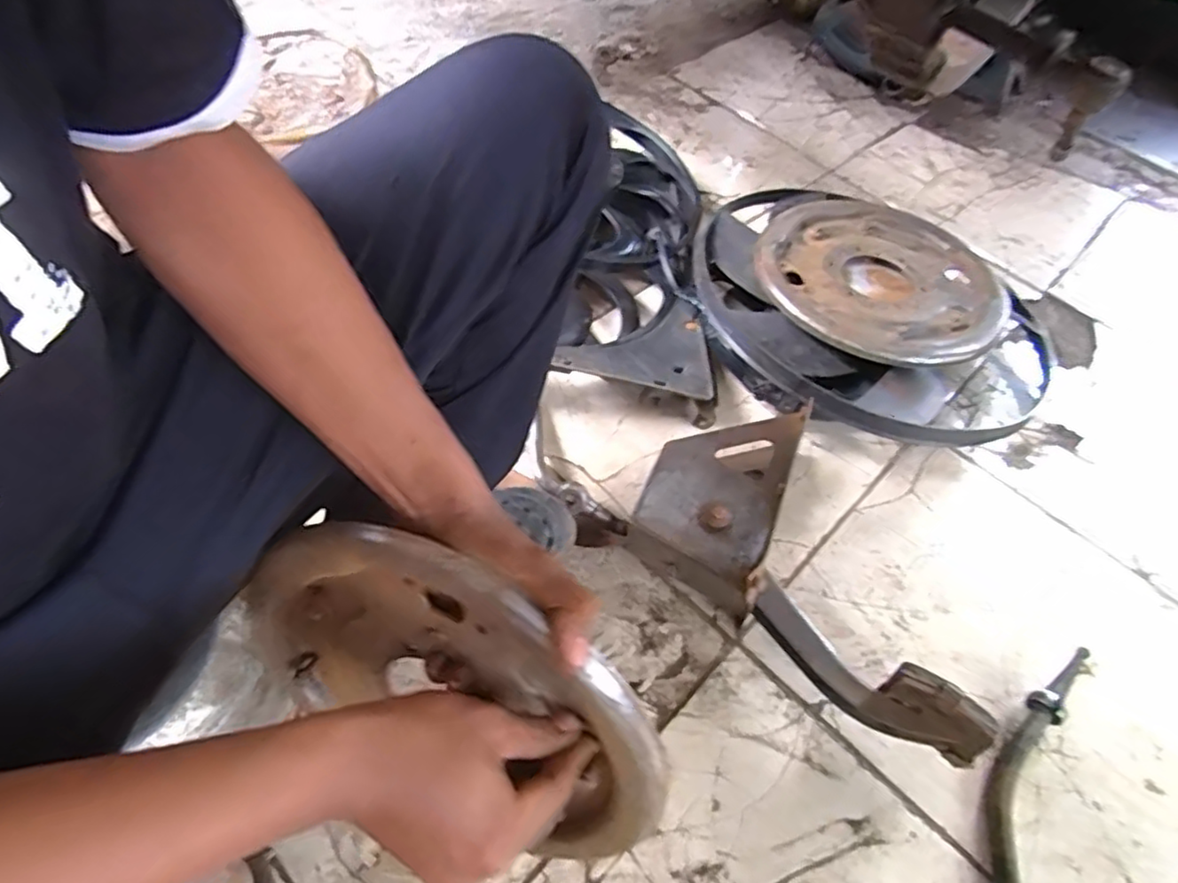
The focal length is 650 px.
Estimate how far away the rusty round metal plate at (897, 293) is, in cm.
80.0
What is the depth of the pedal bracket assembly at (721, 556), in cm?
65.0
